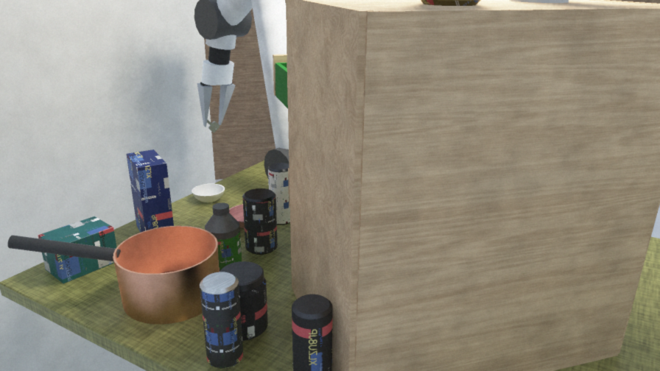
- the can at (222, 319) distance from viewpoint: 719 mm
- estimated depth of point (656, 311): 893 mm
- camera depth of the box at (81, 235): 971 mm
